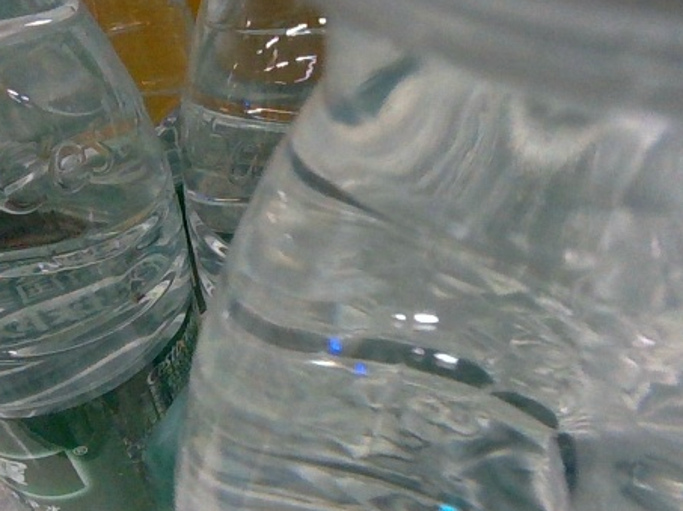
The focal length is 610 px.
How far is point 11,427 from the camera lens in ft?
0.415

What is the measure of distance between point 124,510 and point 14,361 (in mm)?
56

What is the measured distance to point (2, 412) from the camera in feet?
0.408

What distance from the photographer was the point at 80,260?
0.375ft

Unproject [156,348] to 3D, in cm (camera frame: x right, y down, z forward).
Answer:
(-4.1, 2.1, 13.5)

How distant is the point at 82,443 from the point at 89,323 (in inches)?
1.23

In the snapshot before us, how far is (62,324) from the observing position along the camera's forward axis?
119 millimetres

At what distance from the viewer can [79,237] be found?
0.113 meters

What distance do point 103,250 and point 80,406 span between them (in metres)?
0.036

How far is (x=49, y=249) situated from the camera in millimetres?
112

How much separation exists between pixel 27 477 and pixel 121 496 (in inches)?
0.88

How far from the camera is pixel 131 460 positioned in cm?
14.5

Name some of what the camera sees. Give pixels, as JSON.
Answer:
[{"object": "bottle", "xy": [493, 376]}]

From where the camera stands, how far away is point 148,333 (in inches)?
5.18

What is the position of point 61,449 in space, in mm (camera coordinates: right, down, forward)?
(-61, 43, 132)
